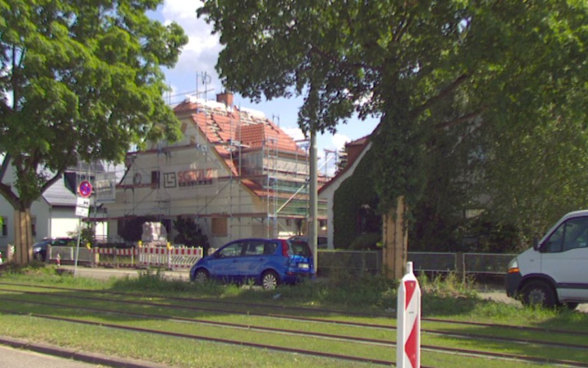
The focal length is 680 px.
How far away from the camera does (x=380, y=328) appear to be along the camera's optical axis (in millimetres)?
11545

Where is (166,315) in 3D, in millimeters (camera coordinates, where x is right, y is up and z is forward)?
(-2565, -2558, 13351)

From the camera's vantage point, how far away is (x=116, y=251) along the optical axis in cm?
4032

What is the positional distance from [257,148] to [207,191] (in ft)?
12.4

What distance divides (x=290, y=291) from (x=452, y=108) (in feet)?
38.0

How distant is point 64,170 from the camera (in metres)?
27.9

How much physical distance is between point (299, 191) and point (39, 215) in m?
20.8

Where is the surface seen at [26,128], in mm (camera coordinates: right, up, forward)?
(-9358, 1891, 23178)

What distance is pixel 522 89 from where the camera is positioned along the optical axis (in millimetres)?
14729

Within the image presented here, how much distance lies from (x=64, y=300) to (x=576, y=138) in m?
18.7

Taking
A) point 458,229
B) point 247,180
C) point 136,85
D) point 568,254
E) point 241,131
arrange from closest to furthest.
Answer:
point 568,254 → point 458,229 → point 136,85 → point 247,180 → point 241,131

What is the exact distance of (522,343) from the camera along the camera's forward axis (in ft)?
33.0

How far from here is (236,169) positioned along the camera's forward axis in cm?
3662

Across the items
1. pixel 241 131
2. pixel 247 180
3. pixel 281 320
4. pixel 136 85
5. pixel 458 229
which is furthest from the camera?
pixel 241 131

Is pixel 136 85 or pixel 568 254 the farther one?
pixel 136 85

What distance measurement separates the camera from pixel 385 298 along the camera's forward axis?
14853 mm

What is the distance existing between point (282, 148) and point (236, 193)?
4.84m

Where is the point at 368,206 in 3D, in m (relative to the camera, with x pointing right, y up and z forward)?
(3.30, -0.99, 31.25)

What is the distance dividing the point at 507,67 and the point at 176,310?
31.4 ft

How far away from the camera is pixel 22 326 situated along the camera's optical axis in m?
11.0

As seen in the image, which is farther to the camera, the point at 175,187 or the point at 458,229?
the point at 175,187

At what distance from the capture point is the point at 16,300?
16558mm

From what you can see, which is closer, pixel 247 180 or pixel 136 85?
pixel 136 85
